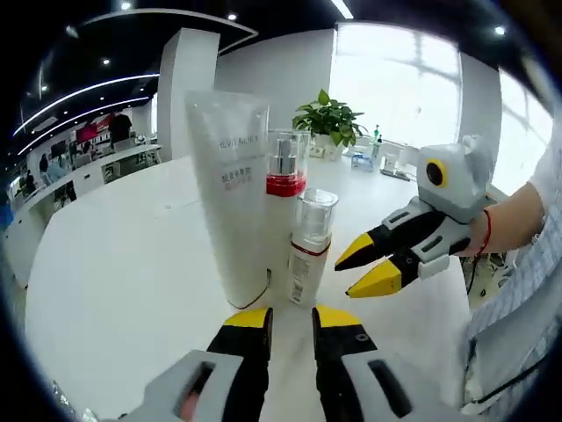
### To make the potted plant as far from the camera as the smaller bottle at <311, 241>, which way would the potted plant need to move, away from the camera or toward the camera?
toward the camera

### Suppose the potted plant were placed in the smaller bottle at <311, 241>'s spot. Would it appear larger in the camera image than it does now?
yes

